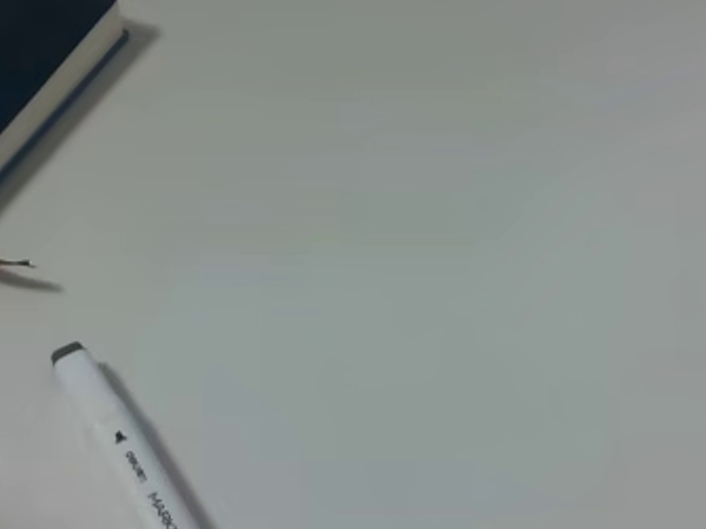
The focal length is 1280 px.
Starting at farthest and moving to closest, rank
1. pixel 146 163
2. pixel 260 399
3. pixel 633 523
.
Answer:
pixel 146 163, pixel 260 399, pixel 633 523

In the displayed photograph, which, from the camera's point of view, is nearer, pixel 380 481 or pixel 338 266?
pixel 380 481

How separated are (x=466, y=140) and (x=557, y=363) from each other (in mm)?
113

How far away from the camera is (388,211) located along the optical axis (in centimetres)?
49.0

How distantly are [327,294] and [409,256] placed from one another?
3.5 cm

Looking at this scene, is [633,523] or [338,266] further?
[338,266]

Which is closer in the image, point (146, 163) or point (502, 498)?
point (502, 498)

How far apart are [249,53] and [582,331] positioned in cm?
19.7

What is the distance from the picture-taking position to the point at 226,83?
54.0 cm

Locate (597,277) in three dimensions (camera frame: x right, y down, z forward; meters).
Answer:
(0.088, 0.005, 0.465)

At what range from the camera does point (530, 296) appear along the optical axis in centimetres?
46.0

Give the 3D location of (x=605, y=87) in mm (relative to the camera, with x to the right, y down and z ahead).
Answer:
(103, -72, 529)

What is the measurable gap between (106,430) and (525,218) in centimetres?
17.7

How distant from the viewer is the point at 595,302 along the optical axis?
0.46 meters

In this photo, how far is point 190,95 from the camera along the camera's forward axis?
1.757ft

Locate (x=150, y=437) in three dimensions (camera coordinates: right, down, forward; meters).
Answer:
(-0.068, 0.058, 0.427)

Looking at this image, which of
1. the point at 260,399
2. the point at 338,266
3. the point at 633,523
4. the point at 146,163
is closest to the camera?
the point at 633,523

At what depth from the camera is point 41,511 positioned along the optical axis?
0.41 metres

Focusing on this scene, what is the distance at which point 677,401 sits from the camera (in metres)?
0.43

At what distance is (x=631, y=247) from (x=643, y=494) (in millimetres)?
104

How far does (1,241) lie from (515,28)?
0.23 m

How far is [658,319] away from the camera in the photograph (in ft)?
1.48

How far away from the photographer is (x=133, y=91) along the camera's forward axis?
0.54 metres
